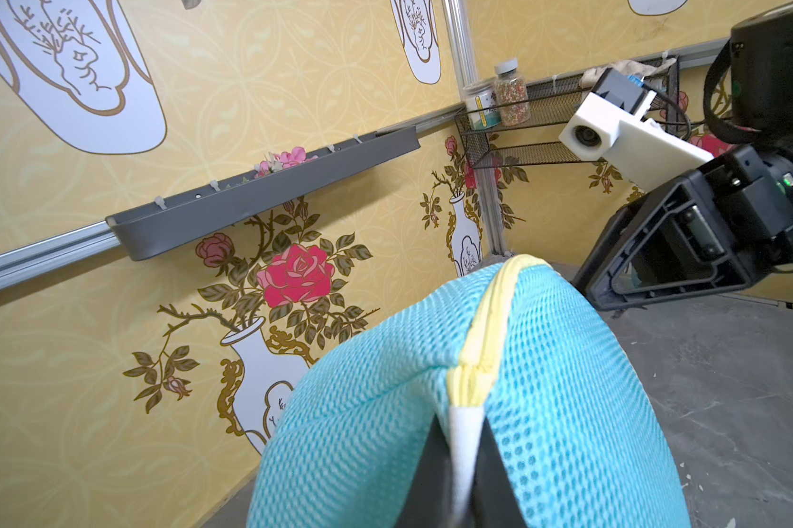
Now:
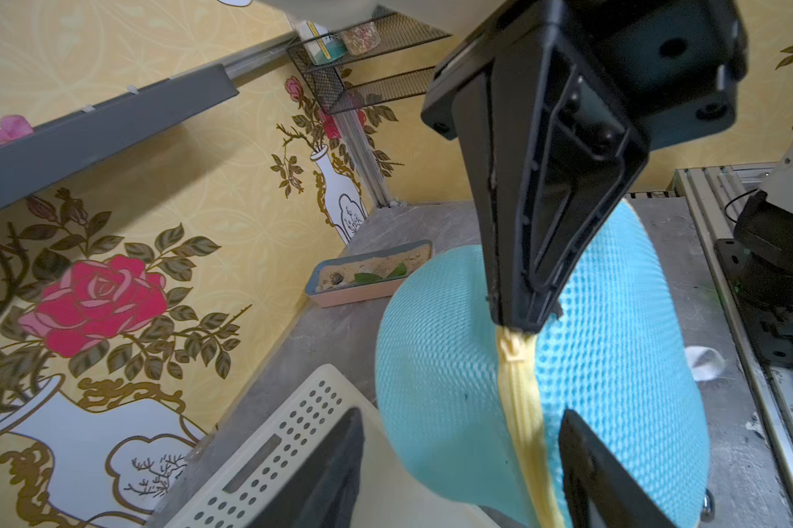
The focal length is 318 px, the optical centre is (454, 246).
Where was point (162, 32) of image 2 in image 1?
[379, 100]
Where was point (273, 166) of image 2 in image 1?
[422, 202]
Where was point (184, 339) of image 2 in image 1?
[332, 319]
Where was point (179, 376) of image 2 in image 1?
[322, 347]
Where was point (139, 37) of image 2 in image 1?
[366, 102]
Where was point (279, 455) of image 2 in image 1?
hidden
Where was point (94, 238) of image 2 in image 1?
[306, 231]
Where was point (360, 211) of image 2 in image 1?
[477, 254]
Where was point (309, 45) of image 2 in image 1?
[472, 115]
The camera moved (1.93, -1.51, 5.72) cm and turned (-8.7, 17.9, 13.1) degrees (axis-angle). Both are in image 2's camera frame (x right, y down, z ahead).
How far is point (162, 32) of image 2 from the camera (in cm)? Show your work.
In image 1: (379, 100)
Lens distortion: small, but non-square pixels can throw off triangulation
Depth ≈ 46.8 cm
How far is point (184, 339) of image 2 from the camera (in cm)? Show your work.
In image 1: (332, 319)
Lens distortion: small
Corrected for the turn = (332, 319) rotated by (8.7, -17.9, -13.1) degrees = (224, 320)
Disparity in x = 224 - 184 = 40 px
Pixels from centre = 224 - 454 = -230 px
Depth = (focal length * move right - pixels from centre * move ahead) / disparity = (318 * 1.93 - (-230) * 5.72) / 40 = (613.74 - (-1315.6)) / 40 = 1929.34 / 40 = 48.2 cm
